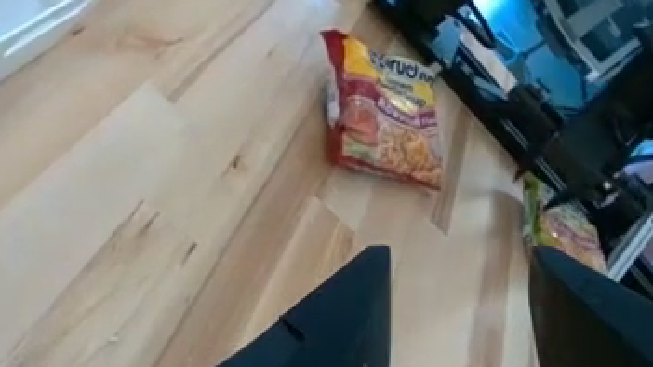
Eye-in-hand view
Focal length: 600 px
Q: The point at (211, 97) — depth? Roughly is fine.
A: 42 centimeters.
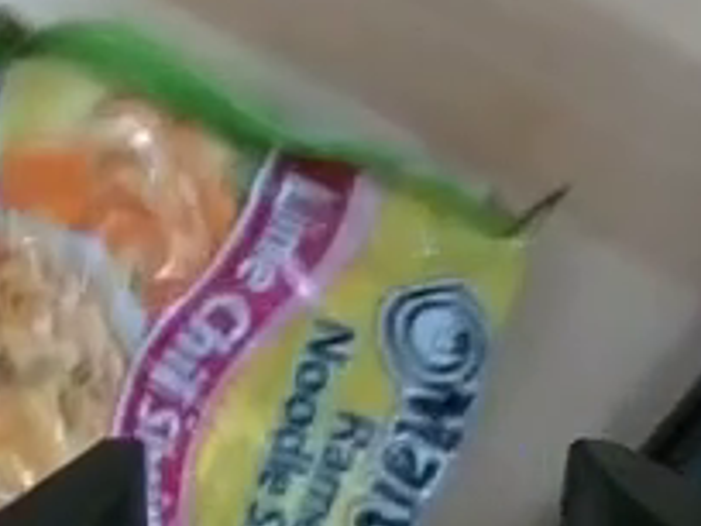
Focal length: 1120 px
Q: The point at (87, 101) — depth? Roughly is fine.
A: 19 centimeters.
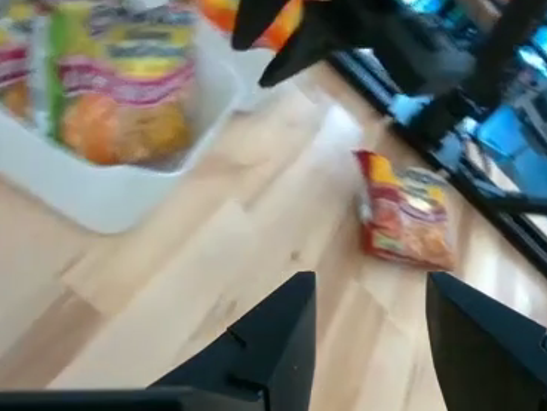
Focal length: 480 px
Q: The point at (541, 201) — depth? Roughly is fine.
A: 65 centimeters.
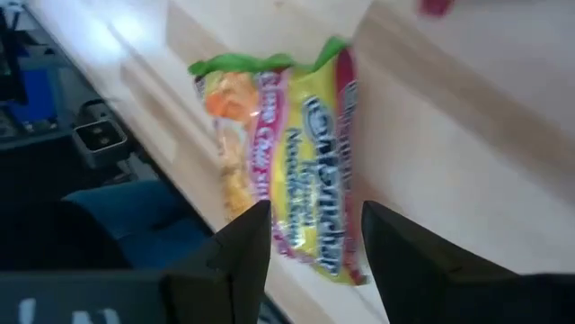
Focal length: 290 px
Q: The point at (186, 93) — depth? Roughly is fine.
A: 25 centimeters.
